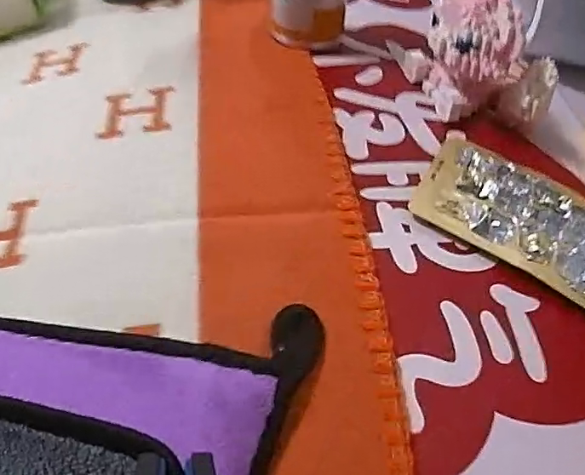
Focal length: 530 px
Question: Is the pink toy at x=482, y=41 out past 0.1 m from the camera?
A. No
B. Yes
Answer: B

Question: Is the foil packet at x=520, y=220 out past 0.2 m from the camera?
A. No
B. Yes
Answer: B

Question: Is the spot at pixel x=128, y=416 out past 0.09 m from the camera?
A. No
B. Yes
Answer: B

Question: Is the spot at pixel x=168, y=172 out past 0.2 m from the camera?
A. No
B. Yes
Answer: B

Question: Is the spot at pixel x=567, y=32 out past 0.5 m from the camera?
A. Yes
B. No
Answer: B

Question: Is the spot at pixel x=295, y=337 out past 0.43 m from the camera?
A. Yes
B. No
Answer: B

